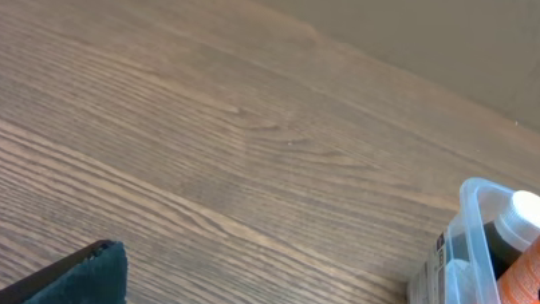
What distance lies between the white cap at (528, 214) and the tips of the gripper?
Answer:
7.1 inches
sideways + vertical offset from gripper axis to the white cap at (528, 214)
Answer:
4.3 inches to the right / 3.3 inches down
